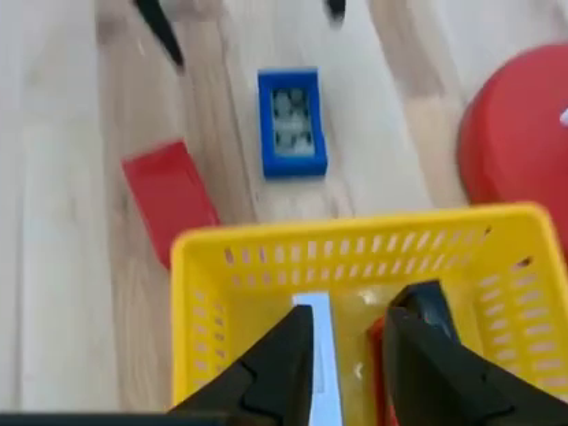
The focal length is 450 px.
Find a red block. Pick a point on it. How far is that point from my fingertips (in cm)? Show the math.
Where the fingertips would meet: pixel (352, 325), depth ≈ 10.9 cm
Red block: pixel (166, 185), depth ≈ 22.6 cm
Forward = object depth - fingertip depth = 22.6 - 10.9 = 11.7 cm
Right of the fingertips ≈ -8.3 cm
Down from the fingertips ≈ -5.1 cm
Distance = sqrt(forward^2 + right^2 + down^2) = sqrt(11.7^2 + (-8.3)^2 + (-5.1)^2) = 15.2 cm
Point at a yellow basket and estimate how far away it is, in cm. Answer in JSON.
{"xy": [482, 248], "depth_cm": 20.9}
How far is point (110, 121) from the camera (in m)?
0.256
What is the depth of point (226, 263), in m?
0.191
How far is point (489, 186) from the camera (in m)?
0.230
